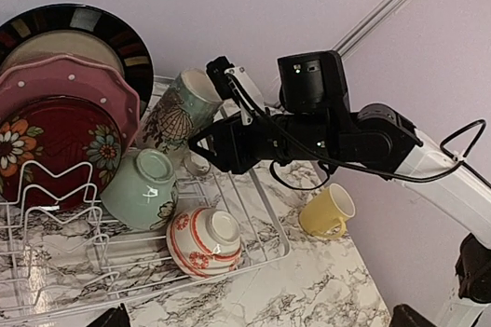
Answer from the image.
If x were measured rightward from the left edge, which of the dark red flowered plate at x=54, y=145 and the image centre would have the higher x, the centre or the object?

the centre

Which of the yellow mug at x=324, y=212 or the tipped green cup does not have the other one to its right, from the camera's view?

the yellow mug

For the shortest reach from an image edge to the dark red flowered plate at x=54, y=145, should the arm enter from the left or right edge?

left

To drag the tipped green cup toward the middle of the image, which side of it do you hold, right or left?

right

